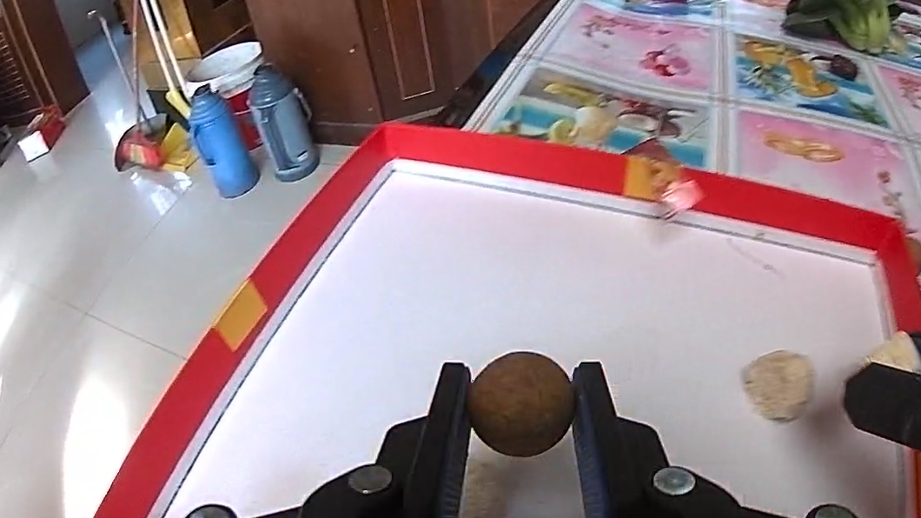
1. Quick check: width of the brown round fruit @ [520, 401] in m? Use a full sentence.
For the brown round fruit @ [520, 401], the width is 0.023 m.
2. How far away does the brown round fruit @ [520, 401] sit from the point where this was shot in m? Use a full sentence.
The brown round fruit @ [520, 401] sits 0.106 m from the camera.
